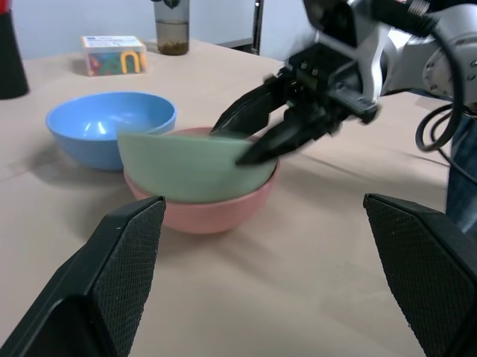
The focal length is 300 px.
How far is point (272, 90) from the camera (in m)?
0.24
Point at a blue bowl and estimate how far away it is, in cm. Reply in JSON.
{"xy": [83, 126], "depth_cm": 35.9}
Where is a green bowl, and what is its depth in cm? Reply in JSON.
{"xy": [186, 165], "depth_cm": 19.8}
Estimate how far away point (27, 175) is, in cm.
31.7
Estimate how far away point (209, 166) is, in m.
0.20
